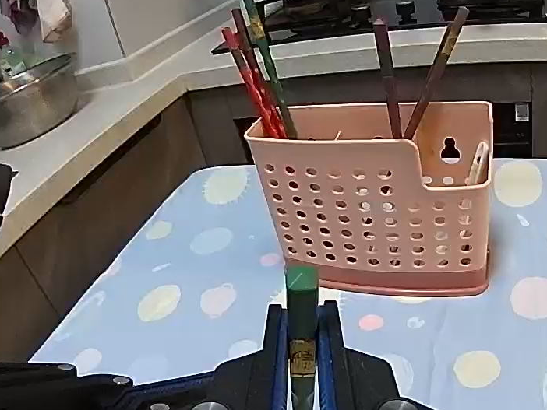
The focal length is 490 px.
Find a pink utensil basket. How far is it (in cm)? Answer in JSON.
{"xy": [364, 207], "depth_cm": 36.7}
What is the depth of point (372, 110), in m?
0.383
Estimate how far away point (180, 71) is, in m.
0.977
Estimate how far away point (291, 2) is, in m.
1.114
